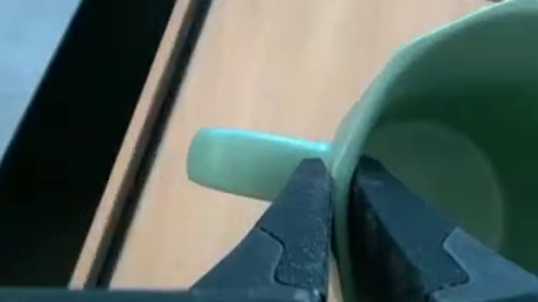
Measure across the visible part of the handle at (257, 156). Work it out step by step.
Actual span ~ 1.4 cm
Opposite edges: (250, 197), (262, 132)
Span in the image = sqrt((262 - 250)**2 + (197 - 132)**2) = 66 px
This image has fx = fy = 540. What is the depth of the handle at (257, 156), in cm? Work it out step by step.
Distance from the camera = focal length * actual span / span in the image = 540 * 1.4 / 66 = 11.5 cm
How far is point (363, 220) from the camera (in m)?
0.085
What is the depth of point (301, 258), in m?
0.066
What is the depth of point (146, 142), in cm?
29.1
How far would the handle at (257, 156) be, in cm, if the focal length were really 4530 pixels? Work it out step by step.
Distance from the camera = focal length * actual span / span in the image = 4530 * 1.4 / 66 = 96.1 cm
